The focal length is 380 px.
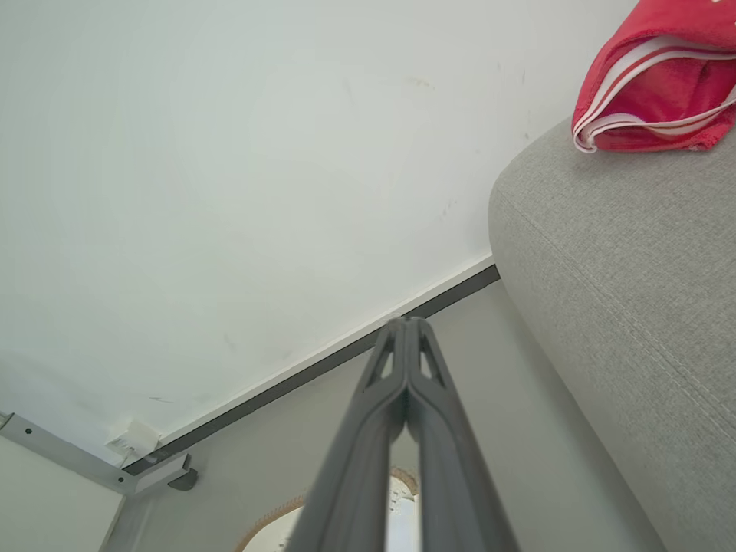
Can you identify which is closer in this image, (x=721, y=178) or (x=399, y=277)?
(x=721, y=178)

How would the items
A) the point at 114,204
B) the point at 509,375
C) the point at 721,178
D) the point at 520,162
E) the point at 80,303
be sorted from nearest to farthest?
the point at 721,178, the point at 520,162, the point at 509,375, the point at 114,204, the point at 80,303

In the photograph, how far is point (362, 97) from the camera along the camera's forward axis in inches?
25.17

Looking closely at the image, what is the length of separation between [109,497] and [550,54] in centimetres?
128.1

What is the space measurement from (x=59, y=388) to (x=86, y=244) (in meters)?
0.43

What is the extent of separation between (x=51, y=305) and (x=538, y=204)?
95.0 cm

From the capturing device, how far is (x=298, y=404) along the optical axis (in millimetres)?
913

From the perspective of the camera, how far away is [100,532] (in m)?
0.82

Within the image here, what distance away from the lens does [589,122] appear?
280 mm

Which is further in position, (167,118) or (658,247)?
(167,118)

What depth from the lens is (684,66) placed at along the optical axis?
0.762ft

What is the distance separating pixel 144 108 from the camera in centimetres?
64.7

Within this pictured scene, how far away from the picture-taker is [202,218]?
2.427 feet

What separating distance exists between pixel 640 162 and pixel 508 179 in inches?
6.48

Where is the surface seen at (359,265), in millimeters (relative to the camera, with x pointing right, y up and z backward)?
(-18, 21, -796)

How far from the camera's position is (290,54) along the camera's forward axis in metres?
0.61

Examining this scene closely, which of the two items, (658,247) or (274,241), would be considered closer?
(658,247)

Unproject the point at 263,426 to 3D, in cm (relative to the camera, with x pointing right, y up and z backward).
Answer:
(-25.7, -37.0, -93.0)

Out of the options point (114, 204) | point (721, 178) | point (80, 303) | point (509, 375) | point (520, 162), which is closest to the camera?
point (721, 178)

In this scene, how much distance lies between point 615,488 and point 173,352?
899mm

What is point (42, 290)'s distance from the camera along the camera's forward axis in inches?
31.86

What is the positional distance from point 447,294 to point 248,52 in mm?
562

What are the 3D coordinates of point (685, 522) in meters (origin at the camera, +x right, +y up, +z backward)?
(0.179, -0.140, -0.177)
